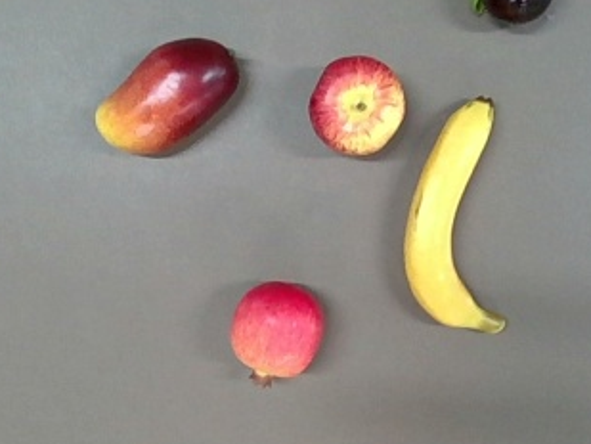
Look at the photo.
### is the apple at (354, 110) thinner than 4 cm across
no

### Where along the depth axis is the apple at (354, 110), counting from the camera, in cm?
55.3 cm

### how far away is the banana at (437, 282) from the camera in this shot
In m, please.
0.600 m

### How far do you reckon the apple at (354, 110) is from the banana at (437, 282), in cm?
15.2 cm

